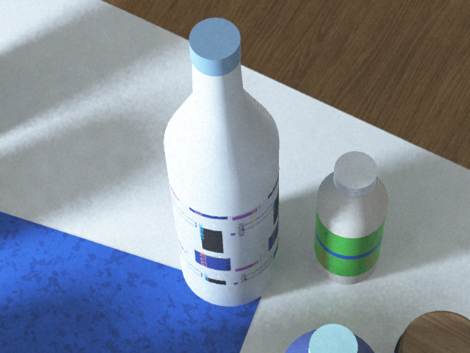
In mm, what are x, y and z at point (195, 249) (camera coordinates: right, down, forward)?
(-28, 52, 927)

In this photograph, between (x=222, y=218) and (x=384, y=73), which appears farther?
(x=384, y=73)

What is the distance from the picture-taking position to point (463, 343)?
0.871 meters

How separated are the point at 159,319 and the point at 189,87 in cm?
21.3

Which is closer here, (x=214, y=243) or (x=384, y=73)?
(x=214, y=243)

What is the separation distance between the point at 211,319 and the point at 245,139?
0.221 metres

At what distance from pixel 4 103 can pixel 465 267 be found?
1.333 feet

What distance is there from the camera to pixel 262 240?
0.922 m

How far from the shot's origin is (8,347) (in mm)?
986

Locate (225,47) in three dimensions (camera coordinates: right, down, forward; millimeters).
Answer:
(-5, -75, 751)

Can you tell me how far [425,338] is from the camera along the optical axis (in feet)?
2.867

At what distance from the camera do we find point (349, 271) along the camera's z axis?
0.984 m

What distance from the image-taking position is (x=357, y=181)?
0.895 meters

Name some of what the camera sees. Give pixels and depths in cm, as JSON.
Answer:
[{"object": "bottle", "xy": [349, 220], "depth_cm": 91.8}]

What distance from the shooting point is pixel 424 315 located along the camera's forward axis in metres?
0.882

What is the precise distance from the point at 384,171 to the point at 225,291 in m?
0.176

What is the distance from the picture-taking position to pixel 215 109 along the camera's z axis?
792 millimetres
